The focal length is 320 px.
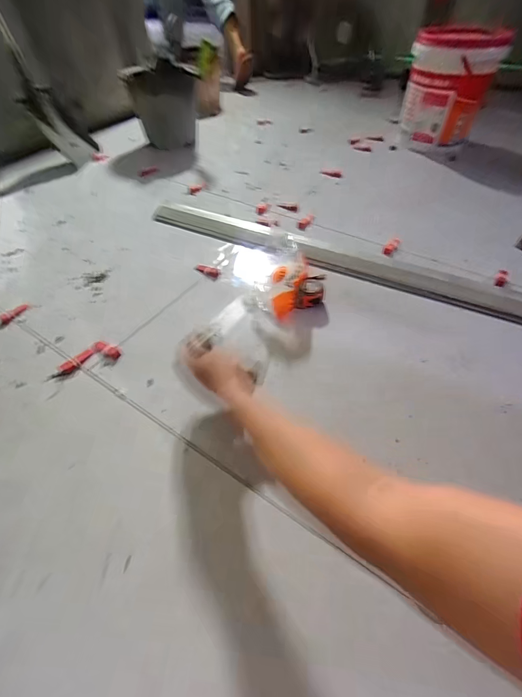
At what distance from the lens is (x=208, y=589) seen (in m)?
0.389

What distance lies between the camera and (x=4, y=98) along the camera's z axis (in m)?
1.108

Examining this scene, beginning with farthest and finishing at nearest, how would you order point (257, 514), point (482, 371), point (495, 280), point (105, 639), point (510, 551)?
point (495, 280) > point (482, 371) > point (257, 514) > point (105, 639) > point (510, 551)

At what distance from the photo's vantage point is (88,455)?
510 mm

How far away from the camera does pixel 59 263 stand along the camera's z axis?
2.904 ft

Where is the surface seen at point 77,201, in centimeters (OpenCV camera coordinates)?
(-58.2, -46.5, 100.9)

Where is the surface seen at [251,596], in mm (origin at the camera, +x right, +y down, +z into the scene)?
(-11, 302, 387)

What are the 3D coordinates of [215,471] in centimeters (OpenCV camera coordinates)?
(-7.1, 19.0, 49.1)

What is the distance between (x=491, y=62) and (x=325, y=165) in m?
0.744

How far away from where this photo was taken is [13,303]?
0.772 meters

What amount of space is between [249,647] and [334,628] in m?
0.099

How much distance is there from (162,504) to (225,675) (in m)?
0.198

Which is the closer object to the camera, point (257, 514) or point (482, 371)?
point (257, 514)

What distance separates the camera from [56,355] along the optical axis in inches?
26.14

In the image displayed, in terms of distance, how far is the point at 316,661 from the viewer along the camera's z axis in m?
0.346

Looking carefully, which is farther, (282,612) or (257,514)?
(257,514)

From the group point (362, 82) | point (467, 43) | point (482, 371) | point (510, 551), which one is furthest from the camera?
point (362, 82)

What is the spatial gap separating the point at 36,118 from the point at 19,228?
49.3cm

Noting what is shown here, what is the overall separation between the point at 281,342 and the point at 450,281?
45.4cm

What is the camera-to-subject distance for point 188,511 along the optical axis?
0.442m

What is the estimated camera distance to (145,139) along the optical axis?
142.6 cm

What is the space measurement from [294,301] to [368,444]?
0.338 metres

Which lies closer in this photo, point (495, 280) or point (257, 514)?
point (257, 514)
